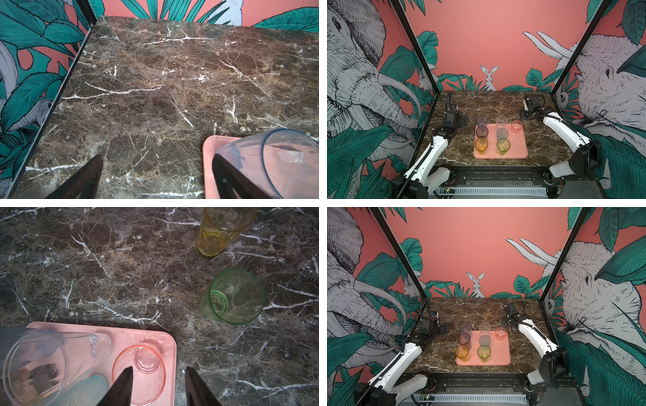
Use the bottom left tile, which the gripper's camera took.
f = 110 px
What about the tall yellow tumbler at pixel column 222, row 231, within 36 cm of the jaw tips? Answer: Yes.
